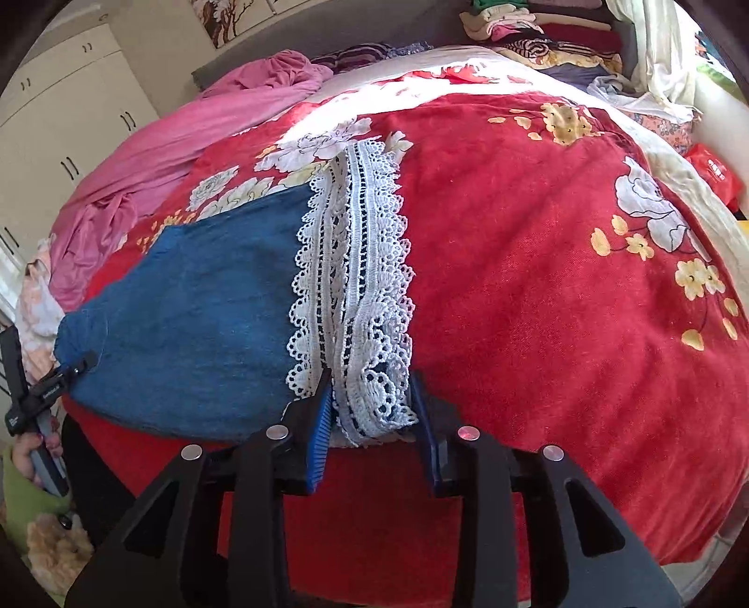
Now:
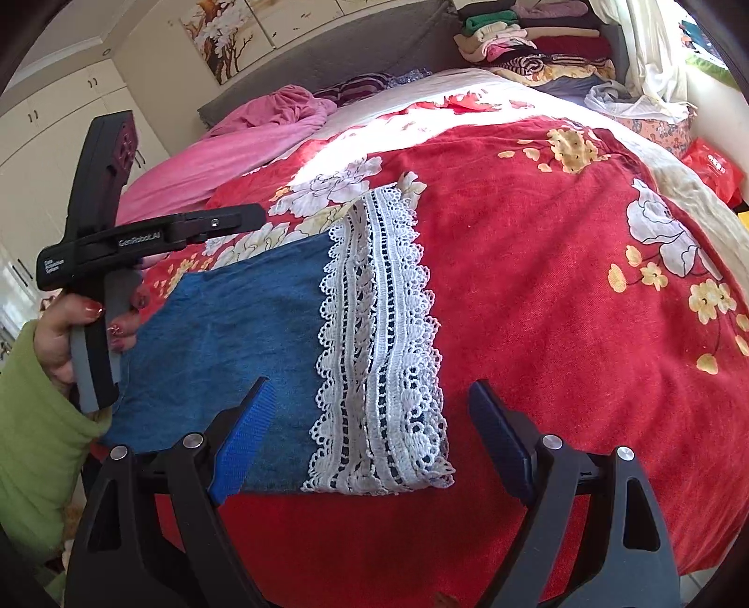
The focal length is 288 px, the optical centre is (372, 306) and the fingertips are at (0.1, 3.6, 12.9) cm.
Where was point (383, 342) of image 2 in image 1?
[354, 292]
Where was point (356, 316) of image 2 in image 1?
[330, 265]
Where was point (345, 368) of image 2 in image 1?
[322, 319]
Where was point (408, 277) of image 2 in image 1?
[383, 225]
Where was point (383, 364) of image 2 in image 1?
[352, 315]
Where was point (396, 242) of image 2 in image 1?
[374, 192]
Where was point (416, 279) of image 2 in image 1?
[391, 227]
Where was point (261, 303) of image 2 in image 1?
[237, 252]
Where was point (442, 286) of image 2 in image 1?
[419, 236]
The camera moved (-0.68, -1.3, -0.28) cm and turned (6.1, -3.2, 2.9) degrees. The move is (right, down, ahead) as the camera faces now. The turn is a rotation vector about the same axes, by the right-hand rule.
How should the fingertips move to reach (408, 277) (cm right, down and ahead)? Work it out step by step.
Match in image 1: (383, 225)
Lens distortion: too large to triangulate
Depth by eye ≈ 15.5 cm
Right of the camera = (x − centre x) × depth / focal length = (408 − 372) × 15.5 / 288 = 1.9 cm
Down from the camera = (y − centre y) × depth / focal length = (277 − 306) × 15.5 / 288 = -1.6 cm
Offset = (right, down, depth) − fingertips = (1.9, -1.6, 15.5) − (0.1, 3.6, 12.9) = (1.8, -5.2, 2.6) cm
If I closed now, would that point be between the fingertips? no
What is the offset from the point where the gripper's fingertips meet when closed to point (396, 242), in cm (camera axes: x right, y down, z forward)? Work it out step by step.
Match in image 1: (374, 192)
Lens distortion: too large to triangulate
Depth by eye ≈ 17.5 cm
Right of the camera = (x − centre x) × depth / focal length = (396 − 372) × 17.5 / 288 = 1.5 cm
Down from the camera = (y − centre y) × depth / focal length = (242 − 306) × 17.5 / 288 = -3.9 cm
Offset = (right, down, depth) − fingertips = (1.5, -3.9, 17.5) − (0.1, 3.6, 12.9) = (1.4, -7.5, 4.6) cm
If I closed now, would that point be between the fingertips? no
